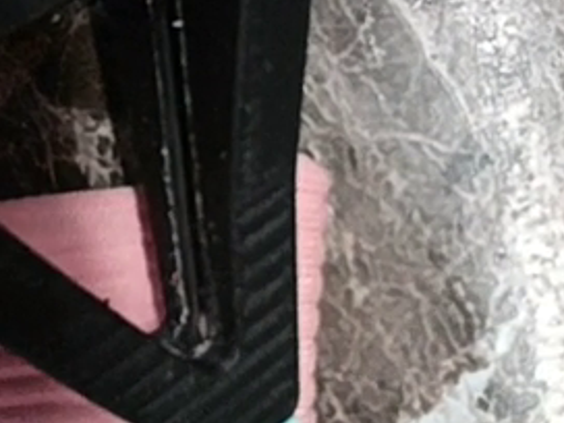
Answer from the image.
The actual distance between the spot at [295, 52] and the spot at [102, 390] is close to forty-one millimetres.
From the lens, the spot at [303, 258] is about one hundred two millimetres away.
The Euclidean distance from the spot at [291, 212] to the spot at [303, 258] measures twenty-one millimetres.
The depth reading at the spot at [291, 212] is eighty-two millimetres.
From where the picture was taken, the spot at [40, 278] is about sixty-four millimetres away.
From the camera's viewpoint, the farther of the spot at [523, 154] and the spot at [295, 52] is the spot at [523, 154].
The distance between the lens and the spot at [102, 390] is seventy-three millimetres.
